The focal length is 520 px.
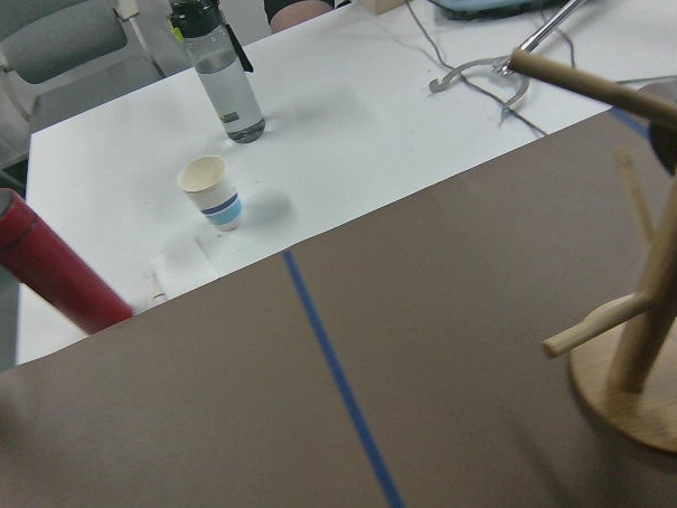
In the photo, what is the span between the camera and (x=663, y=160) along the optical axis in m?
0.257

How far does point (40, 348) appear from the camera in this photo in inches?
25.22

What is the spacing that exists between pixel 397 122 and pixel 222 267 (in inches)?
14.03

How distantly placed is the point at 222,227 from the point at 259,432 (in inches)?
14.71

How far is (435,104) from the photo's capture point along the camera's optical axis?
2.707ft

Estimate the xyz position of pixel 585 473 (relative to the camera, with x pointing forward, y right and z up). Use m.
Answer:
(0.359, 0.172, -0.153)

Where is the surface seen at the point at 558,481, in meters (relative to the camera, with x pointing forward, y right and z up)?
(0.360, 0.153, -0.158)

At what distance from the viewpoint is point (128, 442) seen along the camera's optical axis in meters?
0.457

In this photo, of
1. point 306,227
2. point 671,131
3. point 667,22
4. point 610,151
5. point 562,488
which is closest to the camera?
point 671,131

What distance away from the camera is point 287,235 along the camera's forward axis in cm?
70.9

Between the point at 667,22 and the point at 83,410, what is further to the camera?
the point at 667,22

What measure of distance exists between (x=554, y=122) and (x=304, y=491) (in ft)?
1.970

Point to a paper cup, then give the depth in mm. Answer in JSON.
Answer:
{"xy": [212, 189], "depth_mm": 702}

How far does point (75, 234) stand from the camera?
0.821 metres

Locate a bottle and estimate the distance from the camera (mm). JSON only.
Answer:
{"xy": [223, 69], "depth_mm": 779}

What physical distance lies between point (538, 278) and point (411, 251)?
0.121 metres

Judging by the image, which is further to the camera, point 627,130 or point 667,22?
point 667,22

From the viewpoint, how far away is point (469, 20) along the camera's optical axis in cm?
96.0

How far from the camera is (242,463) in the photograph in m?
0.421

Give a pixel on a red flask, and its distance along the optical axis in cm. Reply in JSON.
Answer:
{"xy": [41, 261], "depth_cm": 54.7}
